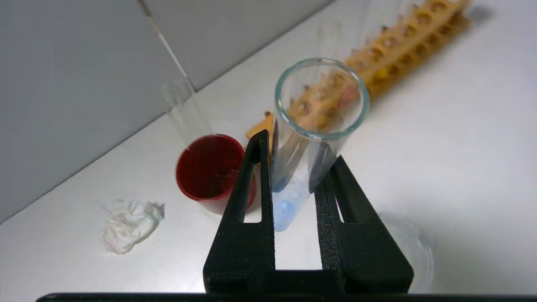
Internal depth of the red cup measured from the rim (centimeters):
7.9
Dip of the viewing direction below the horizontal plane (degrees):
61
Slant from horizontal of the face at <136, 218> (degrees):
39
